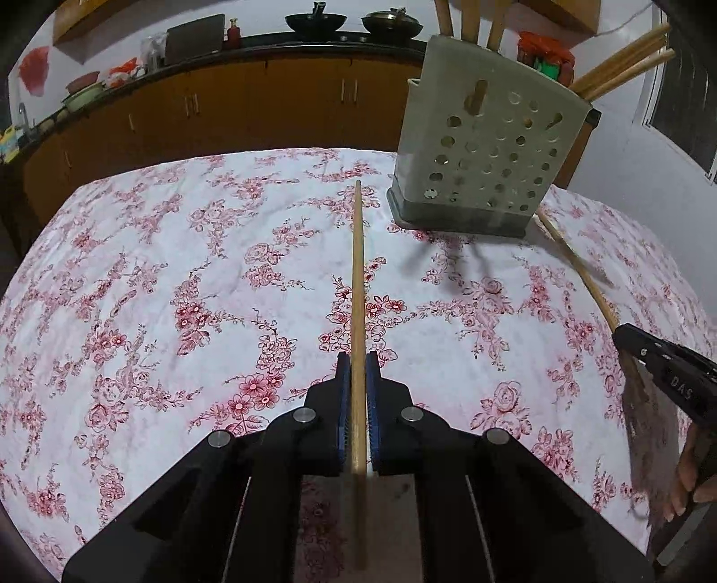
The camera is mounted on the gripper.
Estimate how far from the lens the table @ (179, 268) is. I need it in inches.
6.3 inches, roughly.
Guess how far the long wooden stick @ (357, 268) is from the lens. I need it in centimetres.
It's roughly 16.9 centimetres from the lens.
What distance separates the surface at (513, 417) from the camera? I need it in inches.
The depth is 4.7 inches.
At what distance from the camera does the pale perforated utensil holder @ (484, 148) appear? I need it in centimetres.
It's 15.6 centimetres away.
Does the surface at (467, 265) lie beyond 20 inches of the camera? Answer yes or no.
no
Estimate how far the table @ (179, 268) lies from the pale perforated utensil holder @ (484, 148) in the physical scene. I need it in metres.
About 0.224 metres, straight-line.
